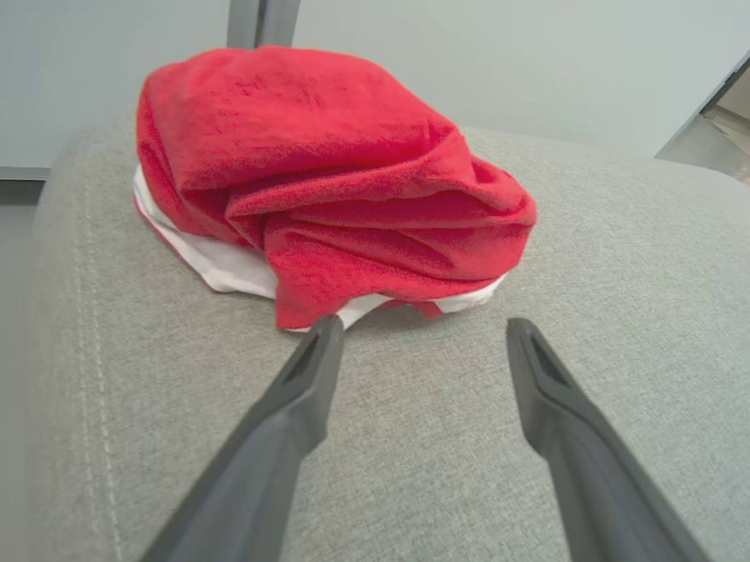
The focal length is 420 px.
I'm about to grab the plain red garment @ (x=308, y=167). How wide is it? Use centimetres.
Approximately 8.9 centimetres.
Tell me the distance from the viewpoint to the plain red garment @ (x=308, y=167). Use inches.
6.0 inches.
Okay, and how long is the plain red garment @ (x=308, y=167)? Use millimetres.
Best guess, 138 millimetres.
